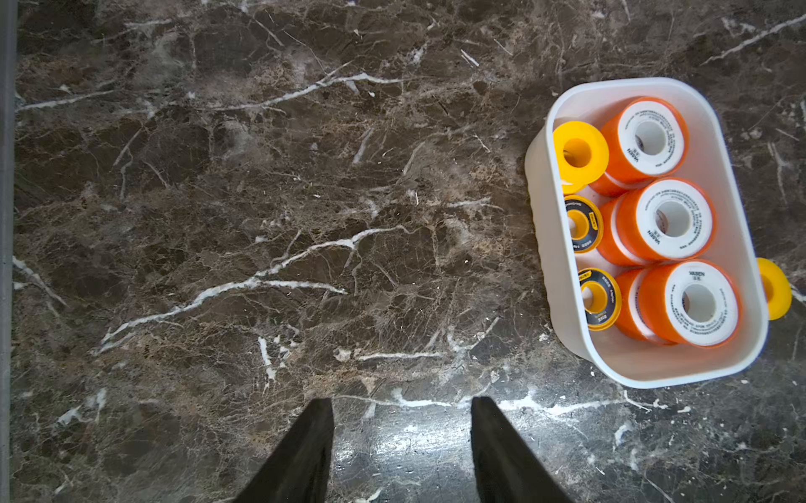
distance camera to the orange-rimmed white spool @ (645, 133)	11 in
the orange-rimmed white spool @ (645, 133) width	3 in
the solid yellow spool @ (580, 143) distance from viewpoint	11 in
